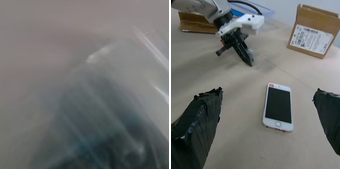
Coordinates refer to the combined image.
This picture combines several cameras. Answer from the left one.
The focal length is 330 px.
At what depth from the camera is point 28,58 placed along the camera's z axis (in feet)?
0.35

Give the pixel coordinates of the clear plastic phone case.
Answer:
(144, 95)

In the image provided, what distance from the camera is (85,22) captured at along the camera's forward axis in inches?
4.23

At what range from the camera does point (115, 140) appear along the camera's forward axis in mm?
73

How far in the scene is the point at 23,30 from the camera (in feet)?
0.36

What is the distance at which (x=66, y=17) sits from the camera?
0.356 feet

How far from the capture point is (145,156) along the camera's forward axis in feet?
0.23

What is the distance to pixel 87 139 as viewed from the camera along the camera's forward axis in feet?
0.24

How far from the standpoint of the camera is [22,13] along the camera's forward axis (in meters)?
0.11
